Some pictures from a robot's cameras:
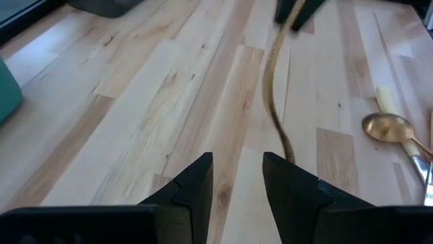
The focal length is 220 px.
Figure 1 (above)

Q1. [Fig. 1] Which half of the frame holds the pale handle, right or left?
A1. right

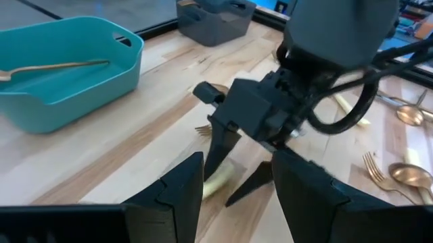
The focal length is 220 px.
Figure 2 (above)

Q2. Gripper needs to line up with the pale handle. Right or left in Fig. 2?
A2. right

